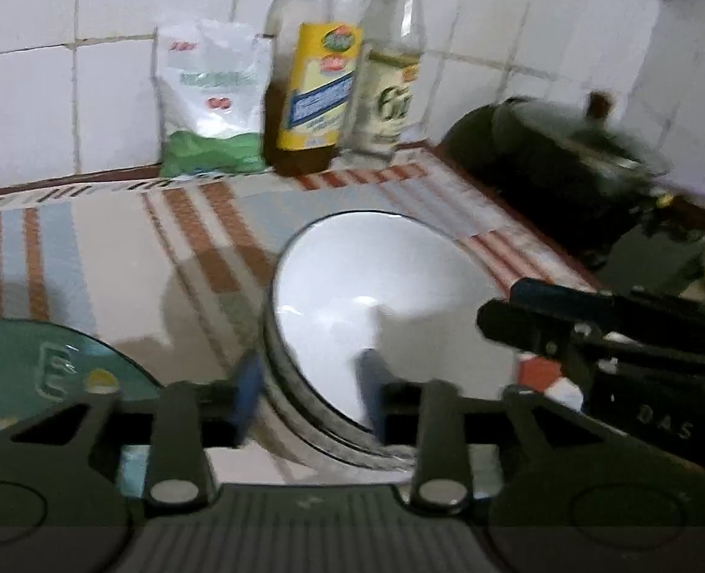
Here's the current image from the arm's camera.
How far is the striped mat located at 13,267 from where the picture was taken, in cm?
About 26.6 cm.
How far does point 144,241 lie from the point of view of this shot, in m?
About 0.327 m.
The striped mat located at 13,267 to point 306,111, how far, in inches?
About 11.6 in.
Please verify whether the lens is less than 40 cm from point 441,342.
Yes.
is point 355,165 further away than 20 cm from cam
Yes.
